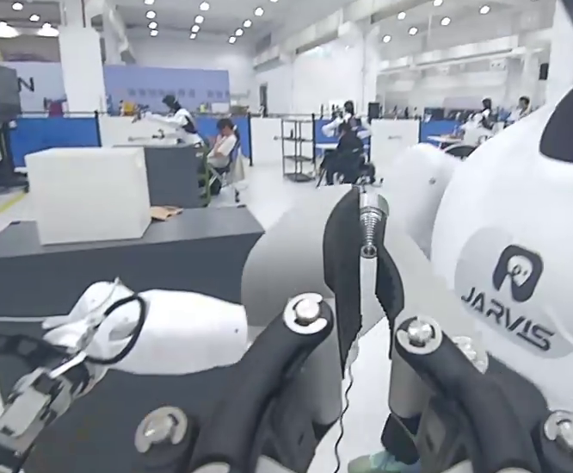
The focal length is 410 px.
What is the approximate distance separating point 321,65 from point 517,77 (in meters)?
3.304

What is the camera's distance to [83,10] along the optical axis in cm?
703.5

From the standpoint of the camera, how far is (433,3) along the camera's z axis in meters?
6.462

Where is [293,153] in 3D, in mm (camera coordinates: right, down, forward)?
(128, -1413, 7113)

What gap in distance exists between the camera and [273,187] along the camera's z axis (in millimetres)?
6113

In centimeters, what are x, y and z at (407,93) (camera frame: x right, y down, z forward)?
(221.3, -265.6, 730.6)

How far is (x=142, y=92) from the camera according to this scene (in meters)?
7.169

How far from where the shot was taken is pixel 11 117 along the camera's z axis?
227.80 inches

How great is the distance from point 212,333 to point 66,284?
73.9cm

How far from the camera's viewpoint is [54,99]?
6.976 metres

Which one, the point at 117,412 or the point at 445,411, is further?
the point at 117,412

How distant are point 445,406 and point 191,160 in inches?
158.06

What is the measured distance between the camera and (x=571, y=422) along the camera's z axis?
68 millimetres

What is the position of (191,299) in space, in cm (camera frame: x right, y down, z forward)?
(-13.3, 8.9, 61.8)

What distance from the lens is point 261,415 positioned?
75 millimetres

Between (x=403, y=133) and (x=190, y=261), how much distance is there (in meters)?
6.478

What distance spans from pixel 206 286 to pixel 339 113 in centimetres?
589.3

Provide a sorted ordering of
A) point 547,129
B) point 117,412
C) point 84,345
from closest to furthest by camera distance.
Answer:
point 547,129, point 84,345, point 117,412

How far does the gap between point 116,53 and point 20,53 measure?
145.3 centimetres

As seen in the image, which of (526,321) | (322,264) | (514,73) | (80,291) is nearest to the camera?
(322,264)

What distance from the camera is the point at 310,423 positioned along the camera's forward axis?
0.093 metres

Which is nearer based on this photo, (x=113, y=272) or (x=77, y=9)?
(x=113, y=272)

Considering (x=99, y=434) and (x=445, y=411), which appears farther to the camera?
(x=99, y=434)
